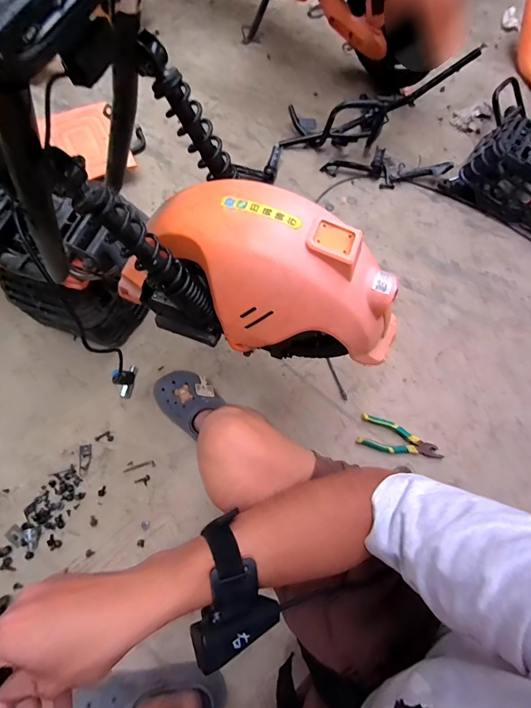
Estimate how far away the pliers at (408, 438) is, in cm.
80.8
